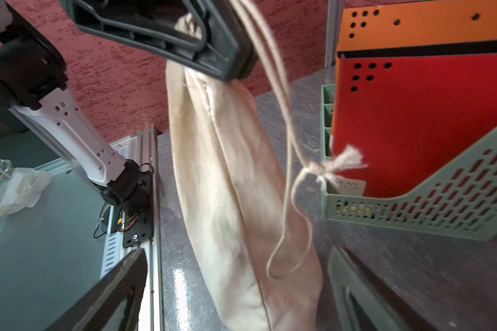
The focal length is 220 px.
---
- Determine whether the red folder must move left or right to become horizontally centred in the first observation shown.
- left
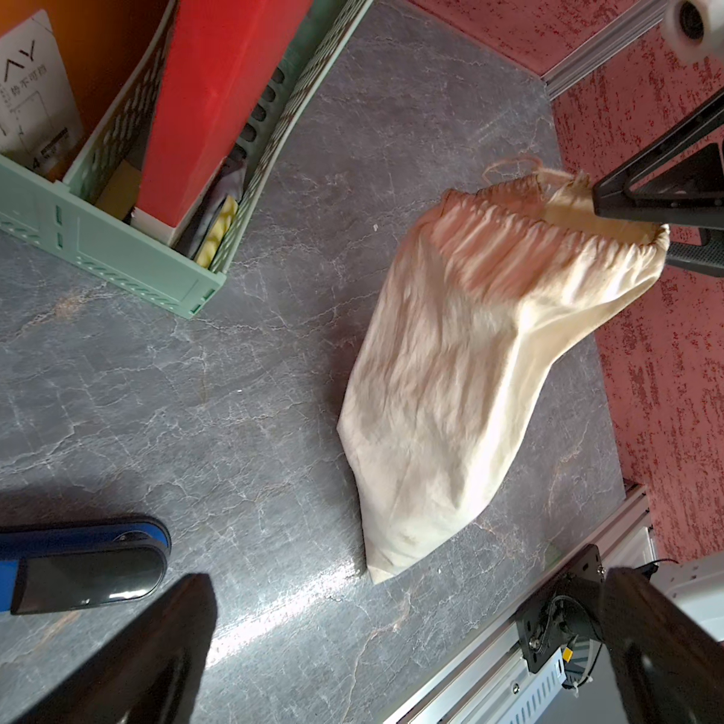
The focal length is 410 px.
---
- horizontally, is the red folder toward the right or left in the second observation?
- left
